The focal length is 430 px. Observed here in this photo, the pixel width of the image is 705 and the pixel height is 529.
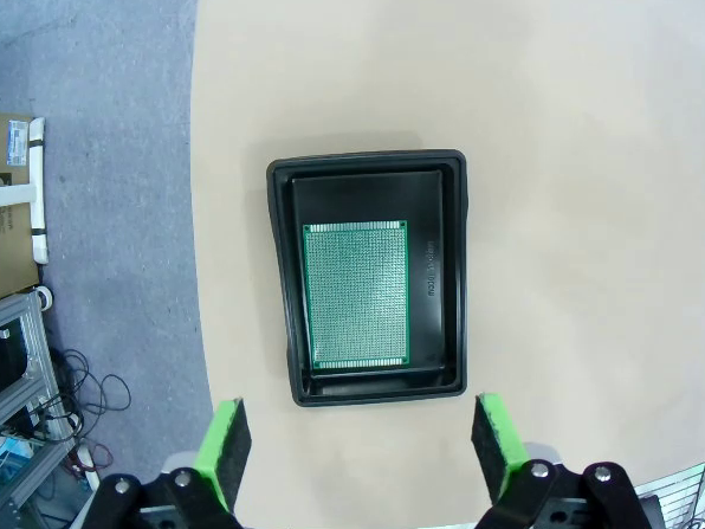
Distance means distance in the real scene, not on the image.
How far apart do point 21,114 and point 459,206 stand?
154.1 centimetres

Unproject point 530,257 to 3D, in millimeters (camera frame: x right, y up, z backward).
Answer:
(147, 6, -332)

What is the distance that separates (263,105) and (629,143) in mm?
314

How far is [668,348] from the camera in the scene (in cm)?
35.4

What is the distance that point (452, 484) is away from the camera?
377 mm

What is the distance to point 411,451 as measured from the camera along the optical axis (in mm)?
367

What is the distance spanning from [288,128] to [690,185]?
0.380 metres

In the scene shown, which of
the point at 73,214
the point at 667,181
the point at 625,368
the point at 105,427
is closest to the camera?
the point at 667,181

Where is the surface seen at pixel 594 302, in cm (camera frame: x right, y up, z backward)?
(21.8, -3.3, -34.1)

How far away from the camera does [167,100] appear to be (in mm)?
1102

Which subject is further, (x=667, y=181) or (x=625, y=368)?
(x=625, y=368)

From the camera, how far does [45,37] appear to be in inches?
40.82

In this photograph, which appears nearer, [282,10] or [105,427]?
[282,10]

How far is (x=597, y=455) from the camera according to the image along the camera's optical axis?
37.7 centimetres

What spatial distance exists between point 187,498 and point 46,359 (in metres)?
1.492

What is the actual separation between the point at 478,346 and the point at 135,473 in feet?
5.272

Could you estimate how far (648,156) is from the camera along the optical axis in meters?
0.314

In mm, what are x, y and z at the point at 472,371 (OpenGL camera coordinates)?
(104, -92, -351)

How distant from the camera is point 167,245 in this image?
1.194m

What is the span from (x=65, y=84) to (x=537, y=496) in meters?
1.540

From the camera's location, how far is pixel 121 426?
133.6cm

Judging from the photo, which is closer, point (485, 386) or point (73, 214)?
point (485, 386)

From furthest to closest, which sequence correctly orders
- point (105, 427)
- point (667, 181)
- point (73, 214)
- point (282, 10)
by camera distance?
1. point (105, 427)
2. point (73, 214)
3. point (667, 181)
4. point (282, 10)
